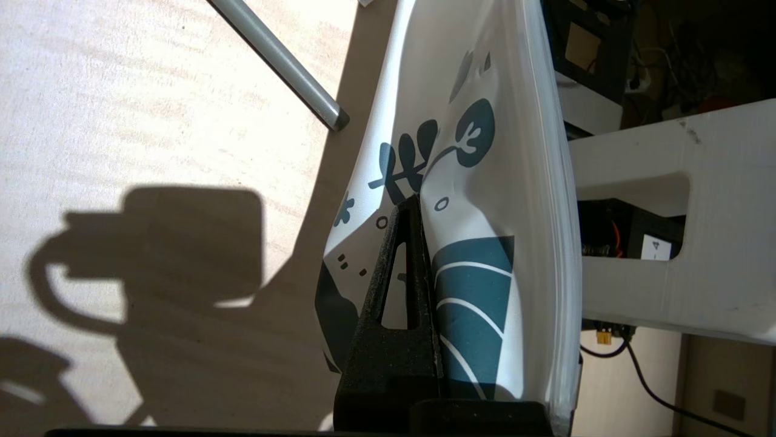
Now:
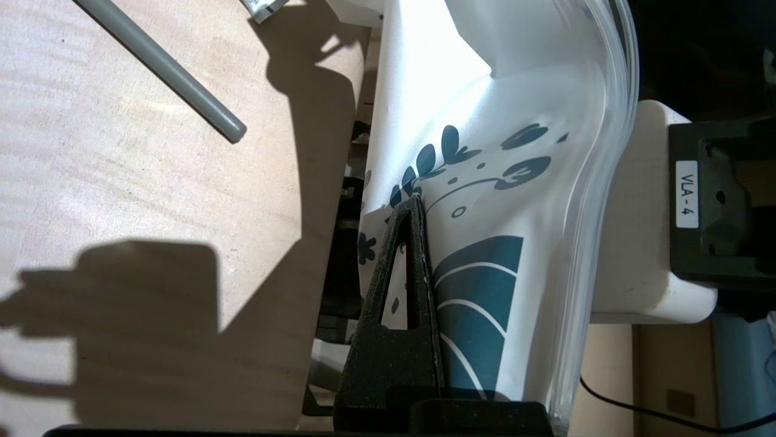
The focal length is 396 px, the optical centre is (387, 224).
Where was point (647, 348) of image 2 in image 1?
[697, 346]
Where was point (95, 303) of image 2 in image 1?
[208, 290]
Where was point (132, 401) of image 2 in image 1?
[238, 384]
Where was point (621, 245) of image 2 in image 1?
[727, 259]
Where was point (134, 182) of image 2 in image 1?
[244, 172]
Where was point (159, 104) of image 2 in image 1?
[267, 92]
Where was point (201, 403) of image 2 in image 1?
[297, 389]
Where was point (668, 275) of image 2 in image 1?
out of view
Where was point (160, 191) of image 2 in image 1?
[266, 181]
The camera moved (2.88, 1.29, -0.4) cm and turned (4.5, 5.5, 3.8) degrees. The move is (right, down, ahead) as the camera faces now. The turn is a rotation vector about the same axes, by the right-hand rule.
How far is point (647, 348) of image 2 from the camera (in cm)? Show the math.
Same point in image 1: (697, 346)
Lens distortion: small
Corrected for the turn = (697, 346) rotated by (-4.5, -5.5, -3.8) degrees = (654, 352)
Shift in x = 654 − 647 = 7 px, too small to triangulate
Estimated depth ≈ 169.0 cm
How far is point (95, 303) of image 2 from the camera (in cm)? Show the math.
Same point in image 1: (208, 290)
Lens distortion: small
Corrected for the turn = (208, 290) rotated by (-4.5, -5.5, -3.8) degrees = (162, 341)
Shift in x = 162 − 95 = 67 px
Pixels from centre = 162 − 387 = -225 px
Depth = (focal length × move right − pixels from centre × move ahead) / shift = (396 × 2.88 − (-225) × (-0.4)) / 67 = (1140.48 − 90) / 67 = 1050.48 / 67 = 15.7 cm
